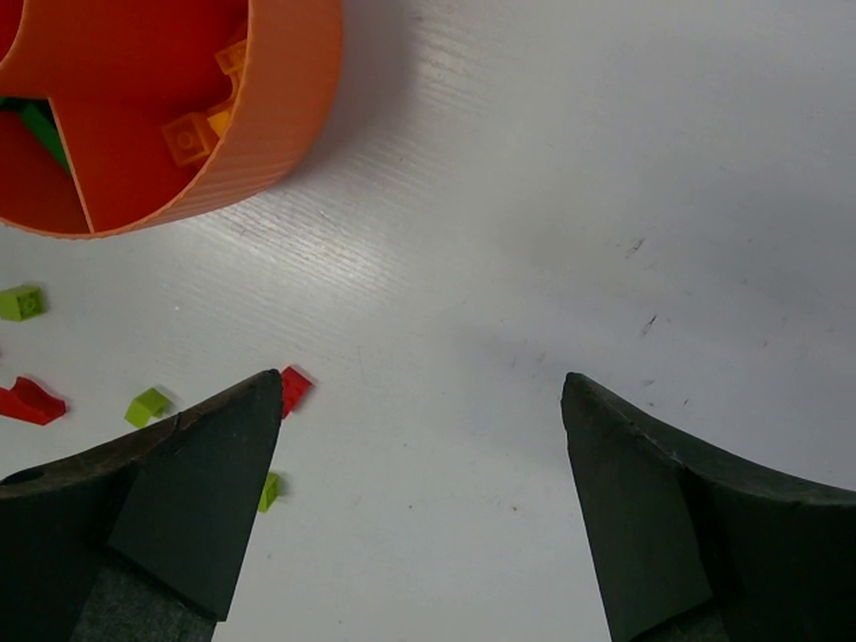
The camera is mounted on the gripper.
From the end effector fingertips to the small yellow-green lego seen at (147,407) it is 218 millimetres.
